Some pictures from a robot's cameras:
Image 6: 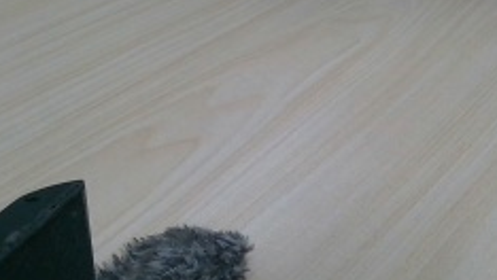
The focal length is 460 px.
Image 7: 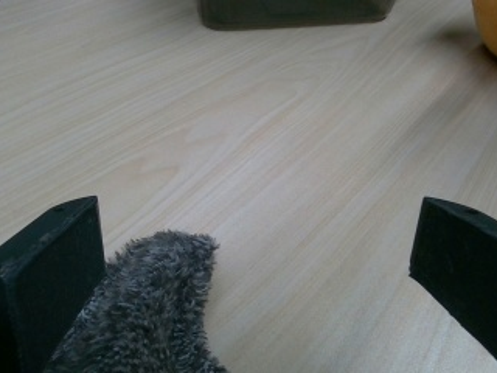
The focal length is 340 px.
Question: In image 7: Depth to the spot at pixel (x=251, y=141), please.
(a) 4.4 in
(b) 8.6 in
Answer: b

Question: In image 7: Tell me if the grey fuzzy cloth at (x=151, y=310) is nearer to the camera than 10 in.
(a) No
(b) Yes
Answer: b

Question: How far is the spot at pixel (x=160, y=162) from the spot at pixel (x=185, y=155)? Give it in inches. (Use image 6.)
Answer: 0.4 in

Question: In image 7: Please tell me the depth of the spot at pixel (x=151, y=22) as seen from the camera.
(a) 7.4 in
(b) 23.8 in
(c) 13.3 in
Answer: c

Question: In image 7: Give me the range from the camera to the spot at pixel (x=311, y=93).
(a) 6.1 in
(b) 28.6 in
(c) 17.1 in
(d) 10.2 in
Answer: d

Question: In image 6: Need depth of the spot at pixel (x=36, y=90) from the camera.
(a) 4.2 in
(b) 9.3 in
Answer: b

